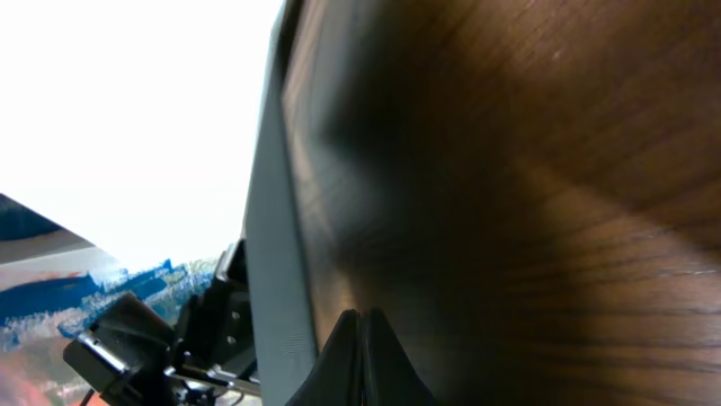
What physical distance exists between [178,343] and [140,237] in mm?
772

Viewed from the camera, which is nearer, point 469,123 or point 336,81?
point 469,123

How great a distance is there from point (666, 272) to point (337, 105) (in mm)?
189

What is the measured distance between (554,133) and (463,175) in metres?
0.041

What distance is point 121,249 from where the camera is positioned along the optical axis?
102.2 centimetres

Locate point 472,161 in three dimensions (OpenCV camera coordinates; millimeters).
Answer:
(41, -14, 131)

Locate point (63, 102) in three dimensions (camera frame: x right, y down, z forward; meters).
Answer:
(-0.301, -0.102, 0.371)

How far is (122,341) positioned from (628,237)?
375 mm

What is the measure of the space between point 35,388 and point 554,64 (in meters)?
1.376

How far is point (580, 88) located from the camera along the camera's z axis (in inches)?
3.59

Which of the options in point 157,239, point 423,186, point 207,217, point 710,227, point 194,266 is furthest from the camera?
point 194,266

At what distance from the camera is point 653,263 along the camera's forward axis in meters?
0.083

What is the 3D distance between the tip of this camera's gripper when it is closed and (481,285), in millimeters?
65

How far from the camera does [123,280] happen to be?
110.4 cm

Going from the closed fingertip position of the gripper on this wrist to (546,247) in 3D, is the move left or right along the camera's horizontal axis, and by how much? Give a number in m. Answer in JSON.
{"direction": "right", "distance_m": 0.057}

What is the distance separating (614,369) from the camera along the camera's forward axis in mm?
97

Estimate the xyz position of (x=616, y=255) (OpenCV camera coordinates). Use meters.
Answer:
(0.065, 0.014, 0.091)

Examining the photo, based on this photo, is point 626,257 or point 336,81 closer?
point 626,257

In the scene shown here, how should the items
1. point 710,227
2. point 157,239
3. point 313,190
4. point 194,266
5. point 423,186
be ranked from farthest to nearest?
point 194,266 > point 157,239 > point 313,190 > point 423,186 > point 710,227

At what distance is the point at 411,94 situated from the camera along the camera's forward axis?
6.21 inches

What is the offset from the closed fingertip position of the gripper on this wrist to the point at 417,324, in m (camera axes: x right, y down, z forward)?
(0.031, 0.029, 0.095)

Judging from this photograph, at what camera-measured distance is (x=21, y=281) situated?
998mm

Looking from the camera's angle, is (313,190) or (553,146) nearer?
(553,146)

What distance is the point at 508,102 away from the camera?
11.2 centimetres

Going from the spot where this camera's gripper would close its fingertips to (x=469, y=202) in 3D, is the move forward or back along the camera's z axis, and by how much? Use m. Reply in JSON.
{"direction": "forward", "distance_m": 0.042}

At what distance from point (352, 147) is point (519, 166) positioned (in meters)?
0.124

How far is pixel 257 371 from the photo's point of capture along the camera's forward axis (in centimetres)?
28.2
